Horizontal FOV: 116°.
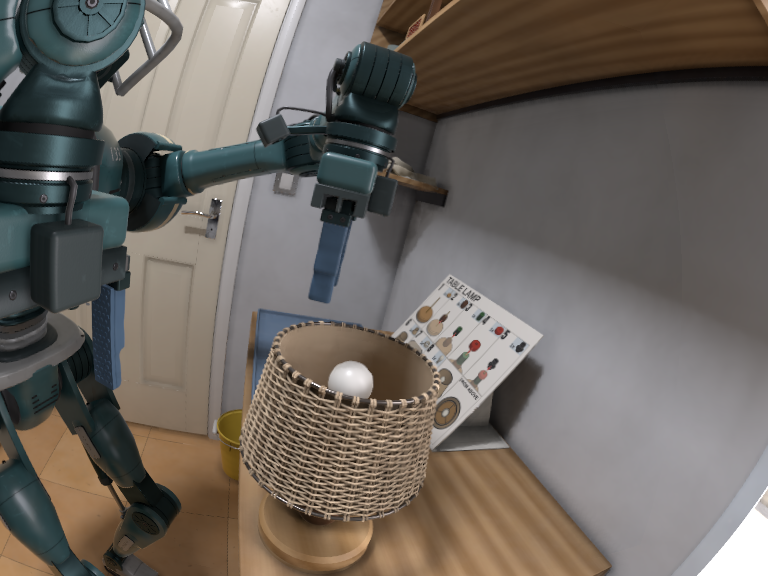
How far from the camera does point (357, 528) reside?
416 mm

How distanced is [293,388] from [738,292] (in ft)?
1.83

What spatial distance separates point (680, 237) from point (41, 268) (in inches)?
27.17

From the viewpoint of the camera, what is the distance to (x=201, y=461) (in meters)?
1.39

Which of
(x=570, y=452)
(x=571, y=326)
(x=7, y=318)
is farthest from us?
(x=571, y=326)

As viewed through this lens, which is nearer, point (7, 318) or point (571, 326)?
point (7, 318)

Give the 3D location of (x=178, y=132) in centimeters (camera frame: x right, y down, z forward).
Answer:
(-75.0, -56.7, 116.6)

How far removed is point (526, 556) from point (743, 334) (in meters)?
0.44

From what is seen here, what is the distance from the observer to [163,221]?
577 mm

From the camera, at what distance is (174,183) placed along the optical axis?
1.820 ft

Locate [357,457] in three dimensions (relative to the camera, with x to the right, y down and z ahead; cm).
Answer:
(-2.2, 14.0, 29.2)

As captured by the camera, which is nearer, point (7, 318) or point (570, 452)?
point (7, 318)

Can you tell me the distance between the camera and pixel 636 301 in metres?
0.52

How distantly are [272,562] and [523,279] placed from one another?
0.73 metres

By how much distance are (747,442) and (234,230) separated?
1.50 metres

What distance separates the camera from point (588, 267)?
0.64 metres

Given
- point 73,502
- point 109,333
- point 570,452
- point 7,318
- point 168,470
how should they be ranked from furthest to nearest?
1. point 168,470
2. point 73,502
3. point 570,452
4. point 7,318
5. point 109,333

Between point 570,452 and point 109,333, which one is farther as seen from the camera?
point 570,452

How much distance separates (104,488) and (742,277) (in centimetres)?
186.0

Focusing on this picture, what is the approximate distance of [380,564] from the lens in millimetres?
398

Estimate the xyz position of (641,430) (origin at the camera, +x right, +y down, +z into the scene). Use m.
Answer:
(0.397, 0.220, 0.463)

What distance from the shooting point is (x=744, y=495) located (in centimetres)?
27.1

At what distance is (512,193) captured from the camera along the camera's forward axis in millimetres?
897
